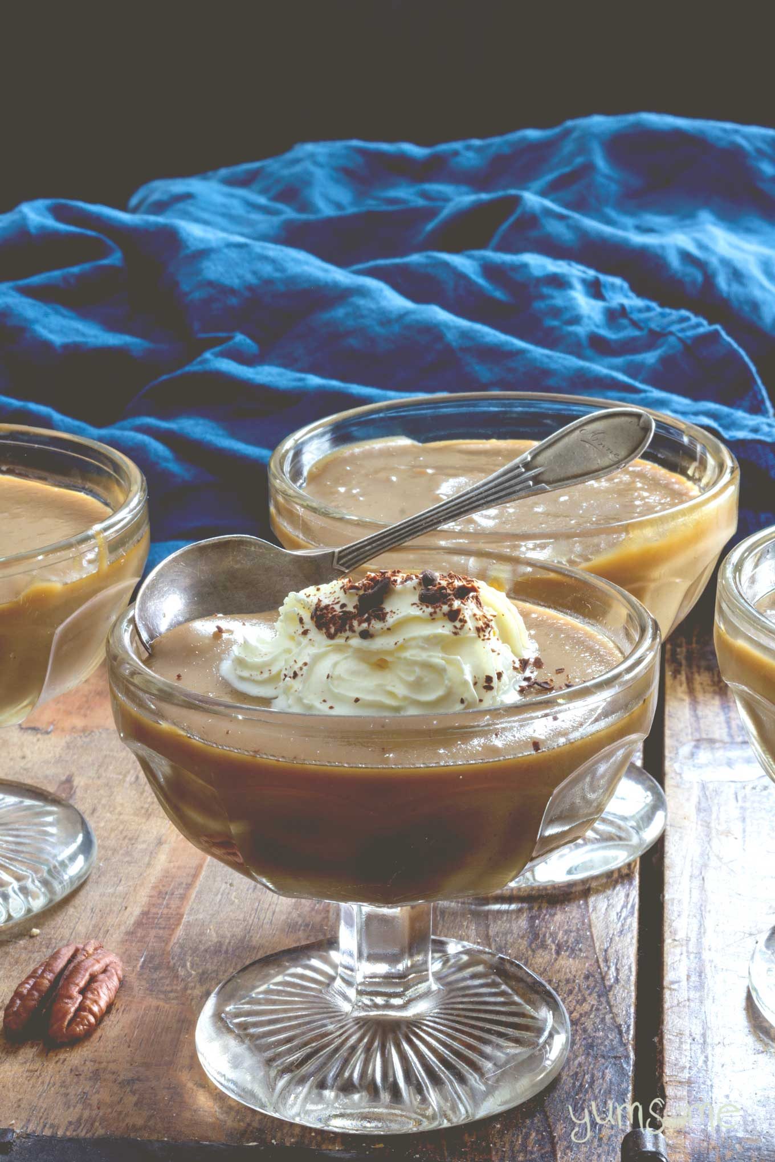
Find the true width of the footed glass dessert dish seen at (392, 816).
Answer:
Roughly 10.4 cm
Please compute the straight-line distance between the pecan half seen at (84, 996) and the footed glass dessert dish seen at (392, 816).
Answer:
Roughly 8.3 cm
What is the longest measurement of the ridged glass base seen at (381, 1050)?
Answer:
Roughly 6.9 cm
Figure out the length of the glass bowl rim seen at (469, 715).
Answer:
Roughly 9.4 cm
